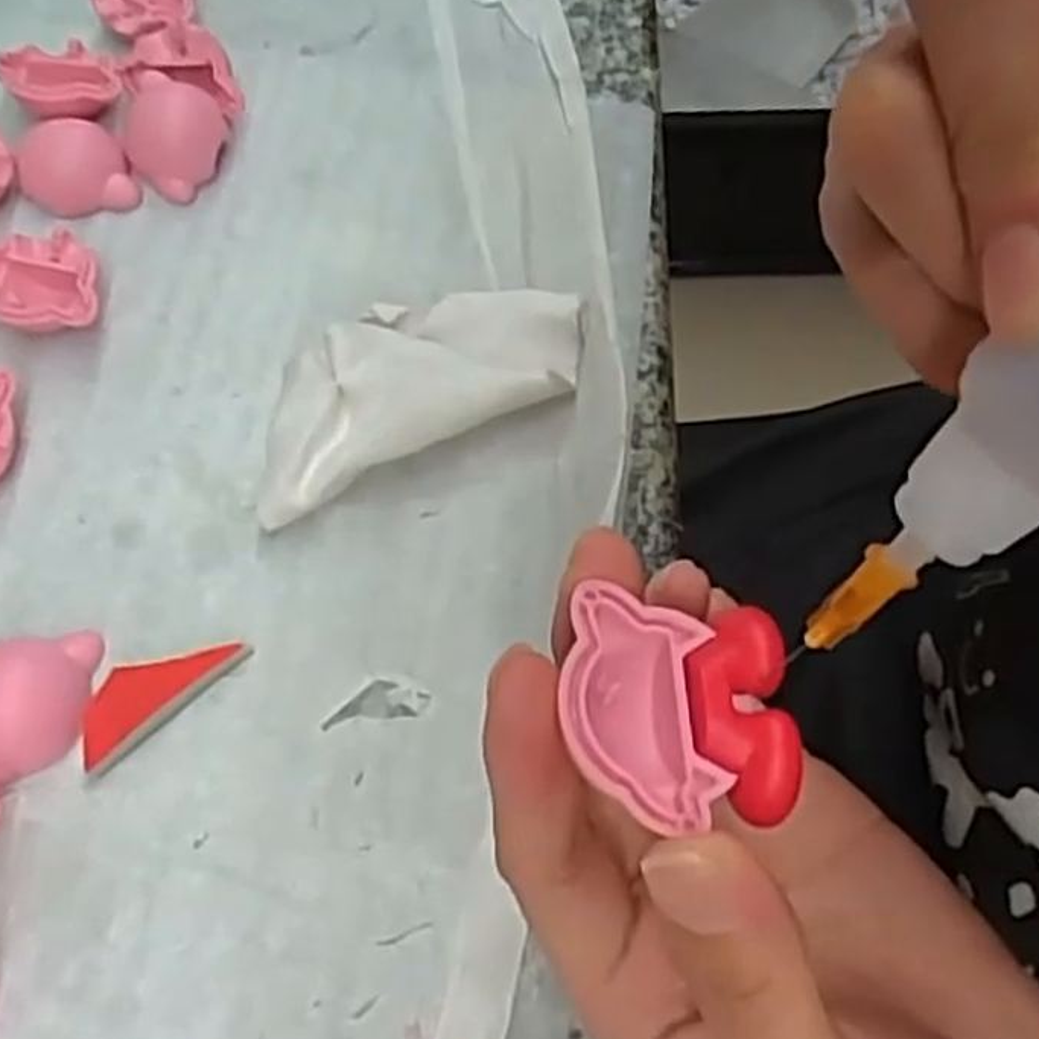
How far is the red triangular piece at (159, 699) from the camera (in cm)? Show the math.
Edges: (83, 772), (244, 643)
Actual span ≈ 4.5 cm
Span in pixels = sqrt((244 - 83)^2 + (772 - 643)^2) = 206 px
Focal length ≈ 1130 px
Distance from the camera = focal length * actual span / span in pixels = 1130 * 4.5 / 206 = 24.7 cm
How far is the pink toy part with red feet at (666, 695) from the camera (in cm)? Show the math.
Edges: (672, 608), (672, 838)
Actual span ≈ 3.4 cm
Span in pixels = 838 - 608 = 230 px
Distance from the camera = focal length * actual span / span in pixels = 1130 * 3.4 / 230 = 16.7 cm
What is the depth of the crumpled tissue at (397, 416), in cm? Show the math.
Edges: (267, 449), (581, 302)
Actual span ≈ 8.5 cm
Span in pixels = sqrt((581 - 267)^2 + (449 - 302)^2) = 347 px
Distance from the camera = focal length * actual span / span in pixels = 1130 * 8.5 / 347 = 27.7 cm
